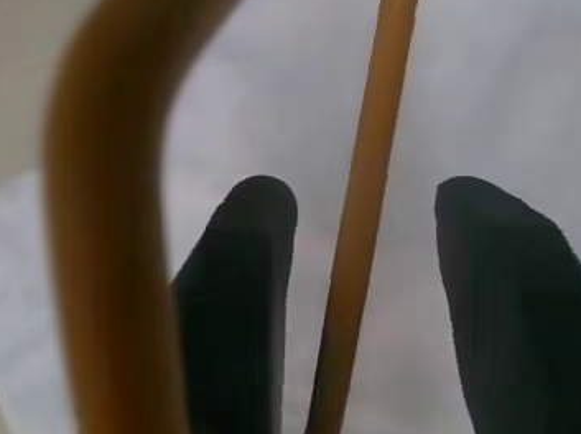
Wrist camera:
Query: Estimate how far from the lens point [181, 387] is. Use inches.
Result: ~2.6 in
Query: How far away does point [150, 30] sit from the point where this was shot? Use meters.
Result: ~0.075 m
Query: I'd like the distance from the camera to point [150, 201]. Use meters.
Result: ~0.074 m
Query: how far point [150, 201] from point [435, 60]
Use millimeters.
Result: ~187 mm
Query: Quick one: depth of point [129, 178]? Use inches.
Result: ~2.8 in
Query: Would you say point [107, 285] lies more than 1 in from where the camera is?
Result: yes
